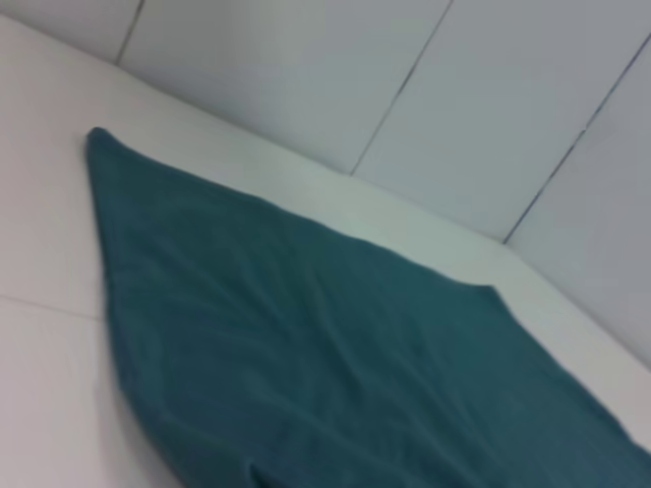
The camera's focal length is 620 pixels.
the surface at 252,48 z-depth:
0.876 m
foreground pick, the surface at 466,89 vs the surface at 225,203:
the surface at 225,203
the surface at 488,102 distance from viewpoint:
1.026 m
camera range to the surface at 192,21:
0.838 m
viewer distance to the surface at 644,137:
1.015 m
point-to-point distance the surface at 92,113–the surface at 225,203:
0.169 m
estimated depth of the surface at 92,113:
0.619 m
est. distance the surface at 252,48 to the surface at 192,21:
0.088 m
